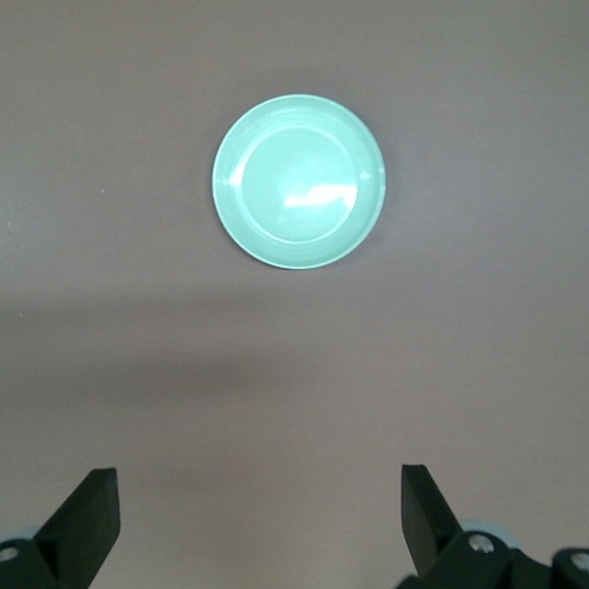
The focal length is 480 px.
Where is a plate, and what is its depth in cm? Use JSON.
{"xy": [298, 174], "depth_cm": 56.7}
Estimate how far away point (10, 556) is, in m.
0.101
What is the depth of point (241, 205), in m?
0.570
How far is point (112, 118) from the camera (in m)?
0.565
